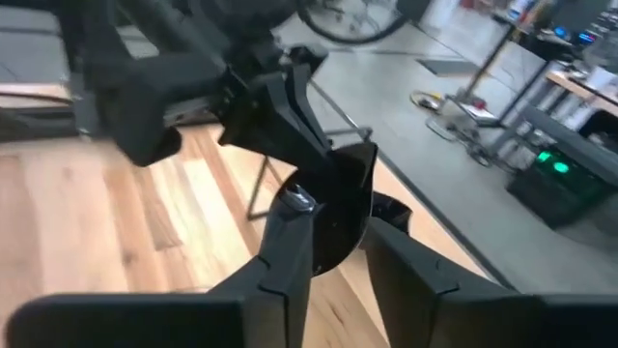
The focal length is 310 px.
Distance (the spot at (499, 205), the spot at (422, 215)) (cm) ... 233.6
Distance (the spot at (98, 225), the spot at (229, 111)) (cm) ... 40.3
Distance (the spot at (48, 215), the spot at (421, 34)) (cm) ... 573.5
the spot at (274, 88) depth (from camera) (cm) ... 19.5
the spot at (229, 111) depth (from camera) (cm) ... 19.7
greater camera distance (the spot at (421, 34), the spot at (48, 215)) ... spot at (421, 34)
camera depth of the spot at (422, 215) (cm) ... 47.4
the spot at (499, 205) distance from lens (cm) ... 241.2
